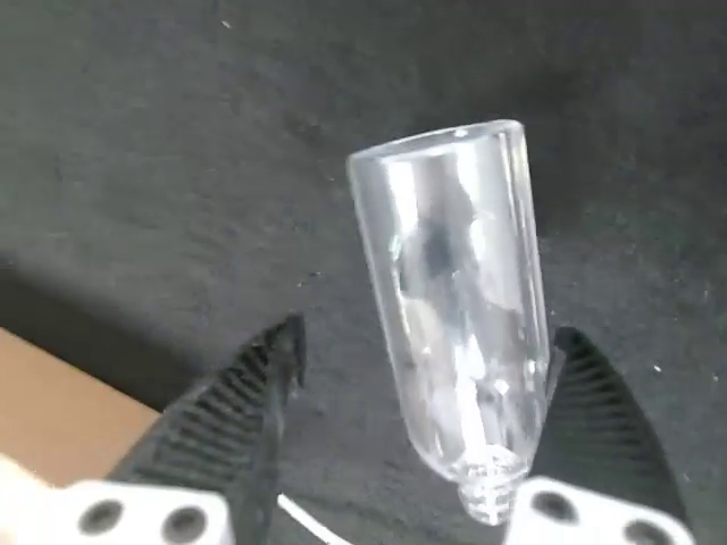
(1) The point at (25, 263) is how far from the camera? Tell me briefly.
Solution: Somewhere near 21.2 cm.
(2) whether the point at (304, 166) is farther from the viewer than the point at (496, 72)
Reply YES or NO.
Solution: YES
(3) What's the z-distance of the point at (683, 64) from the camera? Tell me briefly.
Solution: It's 12.3 cm away.
